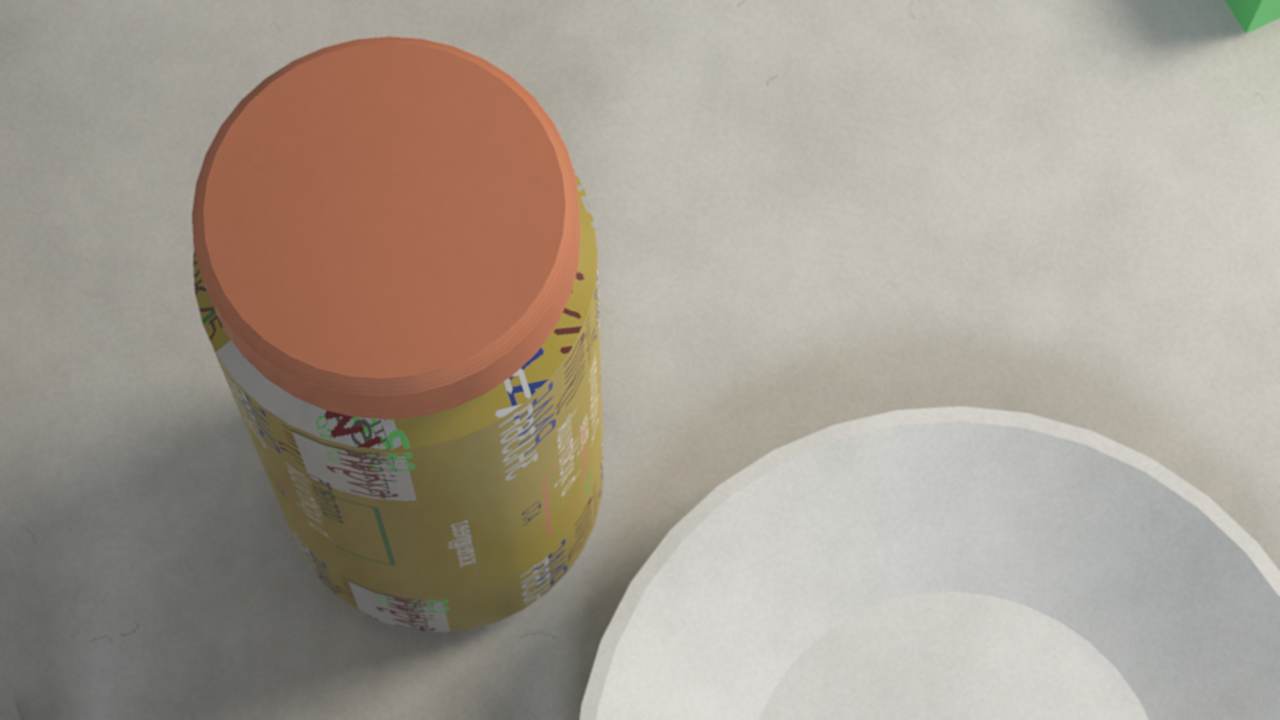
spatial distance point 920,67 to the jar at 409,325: 201 millimeters
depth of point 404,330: 405 millimeters
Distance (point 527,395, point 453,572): 77 millimeters
